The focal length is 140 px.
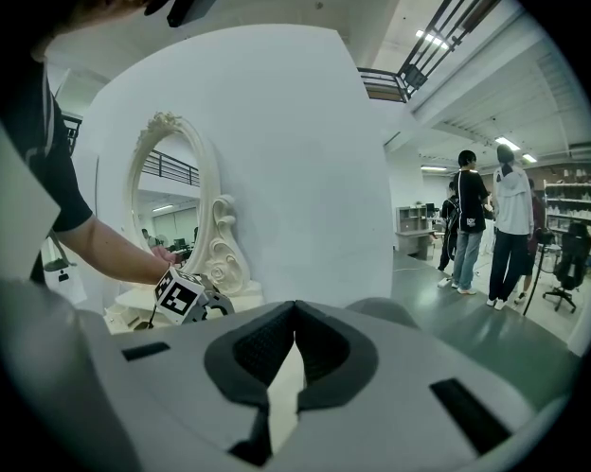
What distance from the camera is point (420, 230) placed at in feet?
9.463

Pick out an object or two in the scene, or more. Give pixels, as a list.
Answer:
- mirror (177, 201)

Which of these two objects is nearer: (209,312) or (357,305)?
(209,312)

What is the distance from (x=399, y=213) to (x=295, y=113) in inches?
137.77

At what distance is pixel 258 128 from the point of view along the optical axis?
1.264 ft

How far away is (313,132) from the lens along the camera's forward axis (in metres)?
0.386

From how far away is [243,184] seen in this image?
1.382 ft

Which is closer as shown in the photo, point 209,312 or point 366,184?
point 209,312

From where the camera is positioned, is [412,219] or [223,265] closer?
[223,265]

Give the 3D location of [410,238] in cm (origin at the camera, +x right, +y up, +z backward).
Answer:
(275.4, -8.3, -289.2)

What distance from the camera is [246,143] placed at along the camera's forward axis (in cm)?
39.5

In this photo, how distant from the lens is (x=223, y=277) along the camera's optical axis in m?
0.415

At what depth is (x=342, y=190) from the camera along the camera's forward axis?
414mm

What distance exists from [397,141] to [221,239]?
11.958 feet

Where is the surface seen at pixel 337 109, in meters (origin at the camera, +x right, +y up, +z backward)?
(0.140, 0.419, -0.368)

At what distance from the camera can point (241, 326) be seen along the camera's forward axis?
67 mm

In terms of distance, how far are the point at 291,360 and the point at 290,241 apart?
0.329 meters

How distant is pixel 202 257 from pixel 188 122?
478mm
